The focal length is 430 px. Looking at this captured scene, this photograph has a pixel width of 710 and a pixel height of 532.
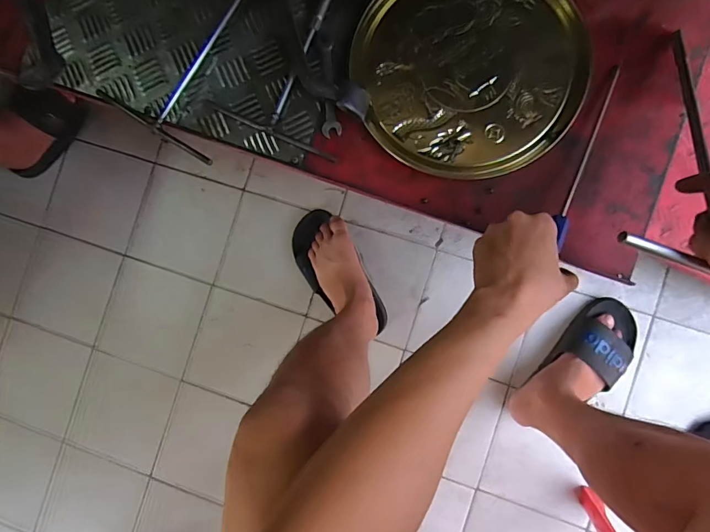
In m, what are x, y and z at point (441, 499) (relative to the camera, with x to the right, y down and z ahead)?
(0.161, 0.436, 0.803)

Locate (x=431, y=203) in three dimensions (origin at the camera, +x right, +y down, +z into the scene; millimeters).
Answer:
(88, -72, 493)

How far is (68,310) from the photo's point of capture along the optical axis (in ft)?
2.915

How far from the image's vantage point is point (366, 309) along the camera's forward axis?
0.705m

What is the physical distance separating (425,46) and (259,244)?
496 millimetres

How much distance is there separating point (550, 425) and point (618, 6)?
21.53 inches

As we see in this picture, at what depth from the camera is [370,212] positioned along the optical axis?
0.833m

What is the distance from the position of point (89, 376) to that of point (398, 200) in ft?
2.499

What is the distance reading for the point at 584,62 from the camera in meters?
0.480

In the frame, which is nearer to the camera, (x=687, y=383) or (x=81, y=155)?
(x=687, y=383)

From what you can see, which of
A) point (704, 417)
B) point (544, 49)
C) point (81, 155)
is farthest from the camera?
point (81, 155)

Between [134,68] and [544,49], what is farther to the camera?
[134,68]

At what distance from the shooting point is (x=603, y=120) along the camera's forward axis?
1.563ft

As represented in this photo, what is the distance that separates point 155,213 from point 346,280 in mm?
443

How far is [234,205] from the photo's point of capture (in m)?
0.871

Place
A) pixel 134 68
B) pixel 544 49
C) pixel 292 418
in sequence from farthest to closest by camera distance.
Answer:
pixel 134 68 → pixel 544 49 → pixel 292 418

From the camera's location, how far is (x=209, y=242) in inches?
34.44

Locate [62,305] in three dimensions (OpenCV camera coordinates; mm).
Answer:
(-606, 81, 891)

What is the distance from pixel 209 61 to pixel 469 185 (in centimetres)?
35.6

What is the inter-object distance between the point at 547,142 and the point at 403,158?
0.160 metres

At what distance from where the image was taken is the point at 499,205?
0.483 meters

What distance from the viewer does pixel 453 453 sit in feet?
2.758

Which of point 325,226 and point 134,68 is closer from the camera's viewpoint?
point 134,68
